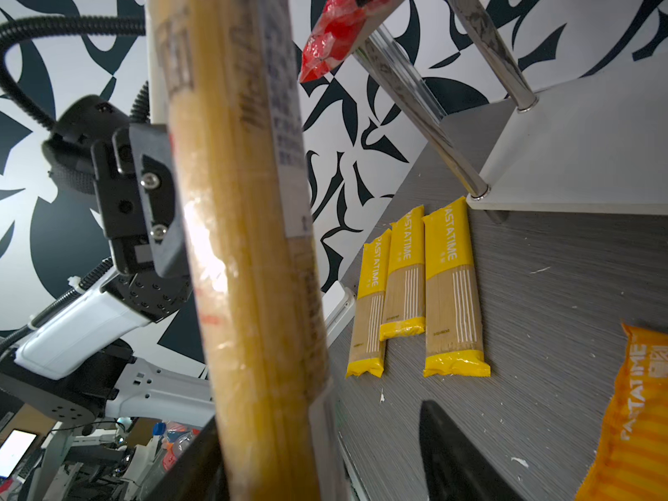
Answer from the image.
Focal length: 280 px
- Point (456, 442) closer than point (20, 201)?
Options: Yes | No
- Yes
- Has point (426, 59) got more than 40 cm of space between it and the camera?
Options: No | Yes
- Yes
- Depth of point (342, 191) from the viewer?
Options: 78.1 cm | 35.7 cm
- 78.1 cm
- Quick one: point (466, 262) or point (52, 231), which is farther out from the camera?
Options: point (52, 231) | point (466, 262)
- point (52, 231)
